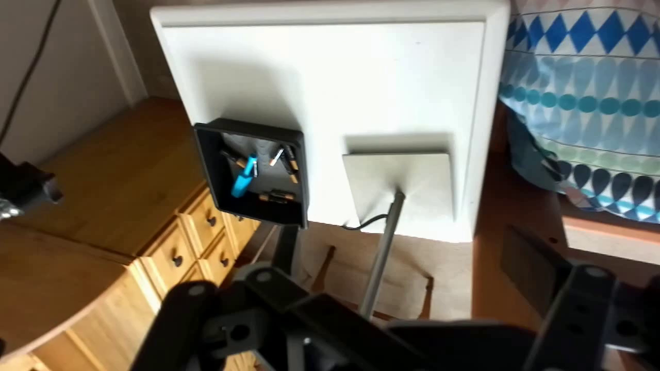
If you measured from the camera, would the box @ (258, 129) or the bench @ (381, 77) be closer?

the bench

Say how far the desk @ (118, 169) is from the box @ (258, 129). Give it in centimeters. No need to be exact.

approx. 84 centimetres

The desk @ (118, 169) is how far from the camera? Give it in centimeters. No need to be exact.

approx. 119 centimetres

what's the gap in depth from the spot at (6, 312) to the spot at (39, 94)
Give it in centimeters. No need to be exact.

approx. 44 centimetres

